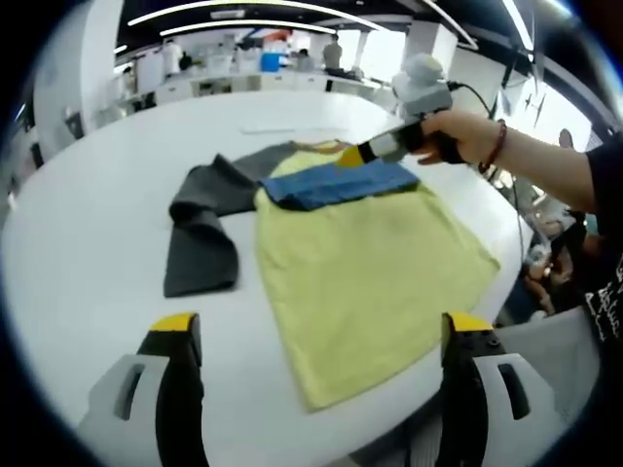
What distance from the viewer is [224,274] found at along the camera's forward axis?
0.19 metres

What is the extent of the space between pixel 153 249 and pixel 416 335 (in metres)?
0.31

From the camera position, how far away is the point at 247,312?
17.0 cm

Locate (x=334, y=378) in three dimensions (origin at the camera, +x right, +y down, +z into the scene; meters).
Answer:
(0.013, 0.125, 0.139)

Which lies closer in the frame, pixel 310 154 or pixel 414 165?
pixel 310 154

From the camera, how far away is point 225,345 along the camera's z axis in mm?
143

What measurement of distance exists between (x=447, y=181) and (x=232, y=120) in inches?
23.86

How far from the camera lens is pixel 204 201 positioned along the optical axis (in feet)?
0.76

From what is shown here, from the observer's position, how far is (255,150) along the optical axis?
37.8 cm

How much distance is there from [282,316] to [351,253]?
10.7cm

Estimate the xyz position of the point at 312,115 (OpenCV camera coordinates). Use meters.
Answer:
(-0.020, -0.369, 0.602)

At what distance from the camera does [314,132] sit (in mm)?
488

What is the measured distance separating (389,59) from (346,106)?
4871 mm

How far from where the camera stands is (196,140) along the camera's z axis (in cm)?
38.8

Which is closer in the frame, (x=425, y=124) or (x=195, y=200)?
(x=425, y=124)

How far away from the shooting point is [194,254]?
195 millimetres

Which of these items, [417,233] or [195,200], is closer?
[195,200]
